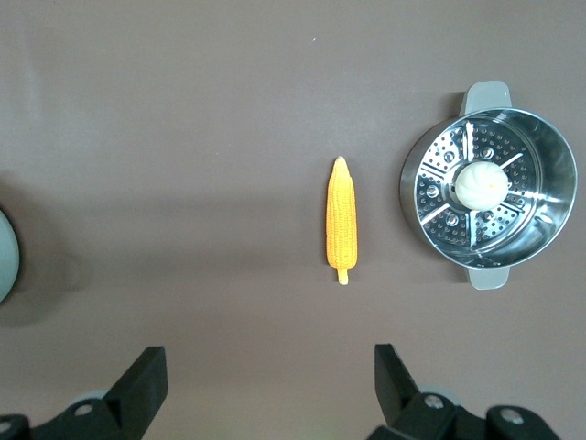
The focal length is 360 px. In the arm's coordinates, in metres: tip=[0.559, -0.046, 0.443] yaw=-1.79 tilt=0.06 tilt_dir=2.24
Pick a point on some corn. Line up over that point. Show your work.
Corn: pixel (341, 211)
Going straight down, the gripper lands at: (296, 214)
Error right in the picture ≈ 0.072 m
Error up in the picture ≈ 0.008 m
Picture right, in the arm's axes = (cos(yaw), sin(yaw)) = (cos(-1.79), sin(-1.79)) = (-0.217, -0.976)
Picture up, in the arm's axes = (-sin(yaw), cos(yaw)) = (0.976, -0.217)
Move = error right × picture right + error up × picture up = 0.072 × (-0.217, -0.976) + 0.008 × (0.976, -0.217) = (-0.008, -0.072) m
Target = tip + move = (0.559, -0.046) + (-0.008, -0.072) = (0.551, -0.118) m
Distance to move = √((-0.008)² + (-0.072)²) = 0.072 m
Lined up to begin with (within 0.02 m)? 0.072 ≥ 0.02, so no
